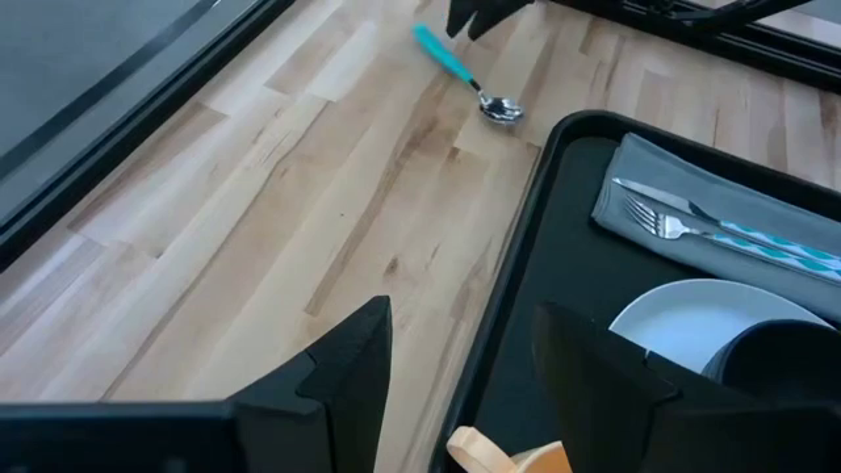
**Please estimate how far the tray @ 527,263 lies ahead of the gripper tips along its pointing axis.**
Roughly 26.1 cm.

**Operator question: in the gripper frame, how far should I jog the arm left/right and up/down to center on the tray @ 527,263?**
The in-plane displacement from the gripper axis to the tray @ 527,263 amounts to 8.3 cm right and 9.5 cm down.

